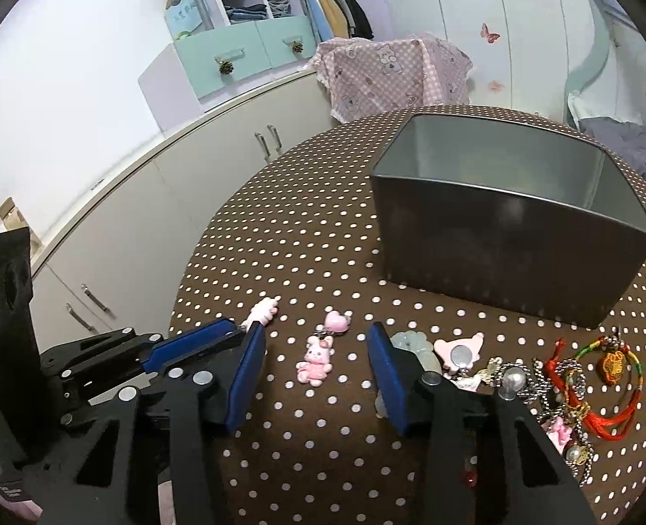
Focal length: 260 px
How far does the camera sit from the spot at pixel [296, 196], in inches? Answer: That's 9.5 inches.
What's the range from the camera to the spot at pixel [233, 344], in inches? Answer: The spot at pixel [233, 344] sits about 5.0 inches away.
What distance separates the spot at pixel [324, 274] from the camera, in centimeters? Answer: 16.5 centimeters, roughly.
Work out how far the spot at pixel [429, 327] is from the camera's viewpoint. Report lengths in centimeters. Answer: 12.2 centimeters.
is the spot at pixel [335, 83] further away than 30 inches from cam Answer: Yes.
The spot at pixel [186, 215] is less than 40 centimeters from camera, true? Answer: No.
